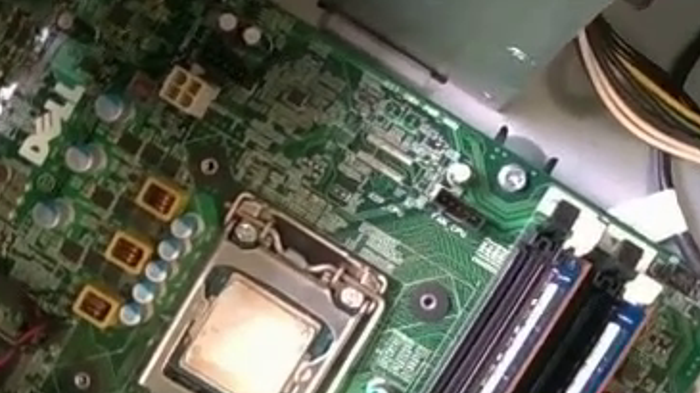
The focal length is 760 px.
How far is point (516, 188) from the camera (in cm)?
21.9
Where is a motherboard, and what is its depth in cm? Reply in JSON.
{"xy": [211, 286], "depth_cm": 22.0}
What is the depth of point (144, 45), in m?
0.218
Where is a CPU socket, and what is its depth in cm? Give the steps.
Pixel: (261, 344)
Edge pixels: (191, 292), (340, 381)
Size in the image = √((340 − 191)² + (381 − 292)²) = 174 px
Actual size ≈ 5.1 cm
Depth = focal length × actual size / size in the image = 760 × 5.1 / 174 = 22.3 cm
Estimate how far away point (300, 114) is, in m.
0.220
